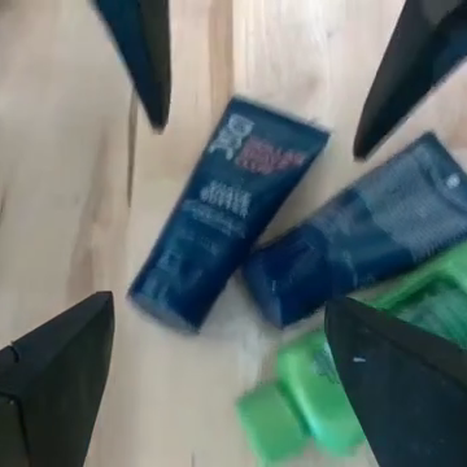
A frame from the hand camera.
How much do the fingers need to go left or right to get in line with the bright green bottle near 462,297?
7.8 centimeters right.
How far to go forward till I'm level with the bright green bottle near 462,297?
2.0 centimeters.
